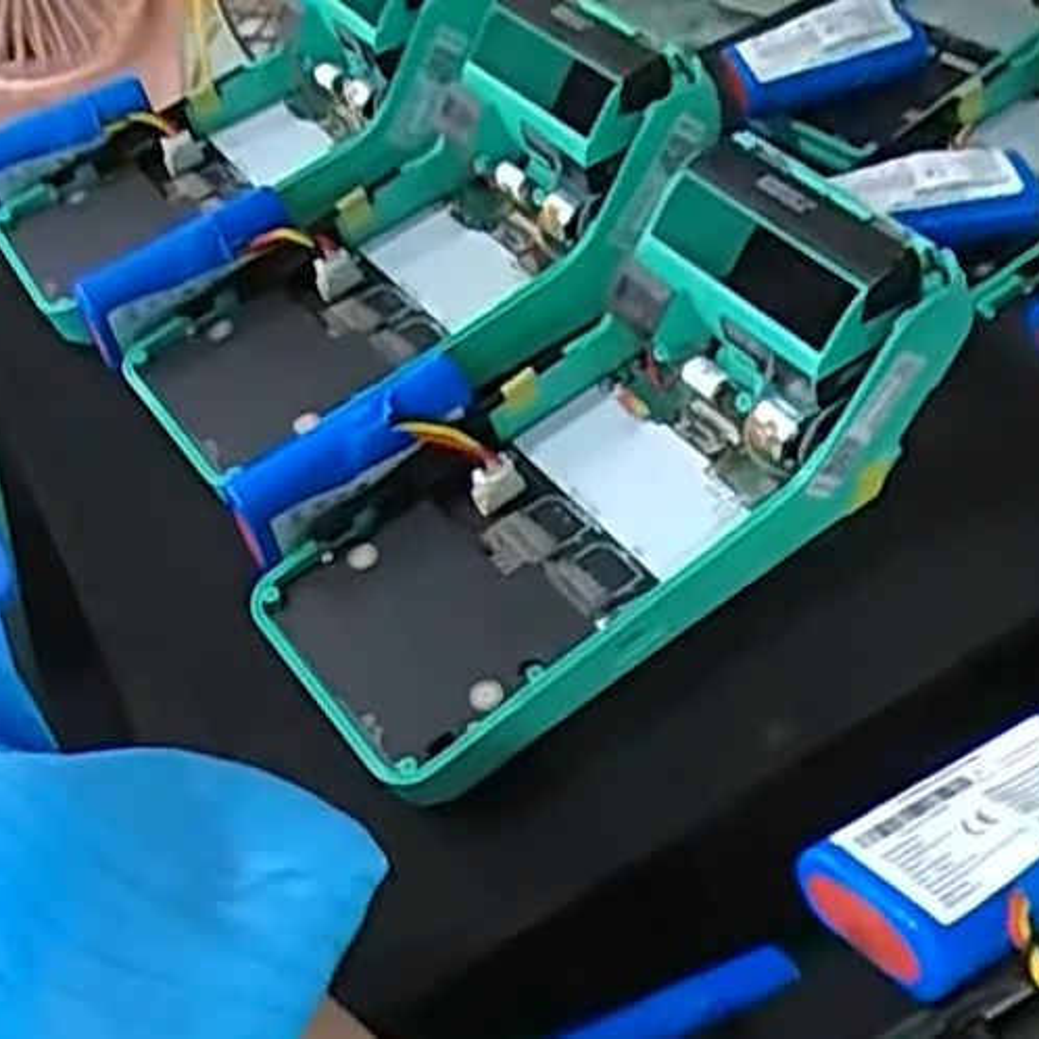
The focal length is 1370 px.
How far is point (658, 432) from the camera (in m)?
0.31
